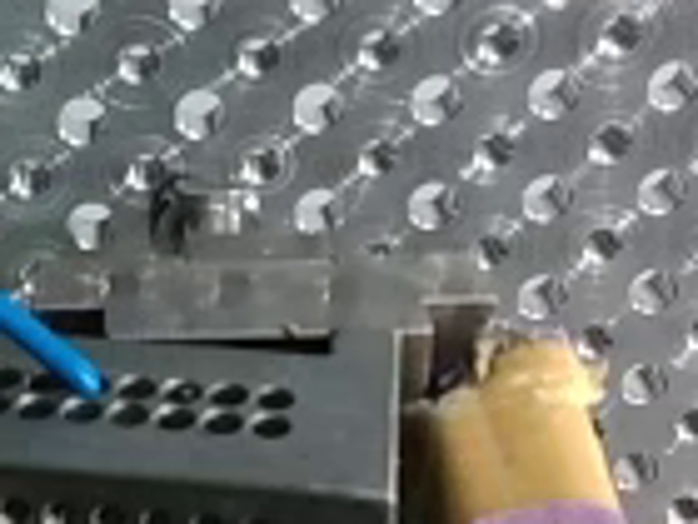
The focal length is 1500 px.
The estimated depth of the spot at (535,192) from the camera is 0.269 m.
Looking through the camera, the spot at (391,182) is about 0.261 m away.
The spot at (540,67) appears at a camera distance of 0.255 m.
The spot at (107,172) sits 0.252 m from the camera.
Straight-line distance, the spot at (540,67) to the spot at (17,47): 0.087 m.
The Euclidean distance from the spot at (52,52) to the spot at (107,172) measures 0.024 m.
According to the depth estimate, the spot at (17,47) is 0.239 m from the camera.
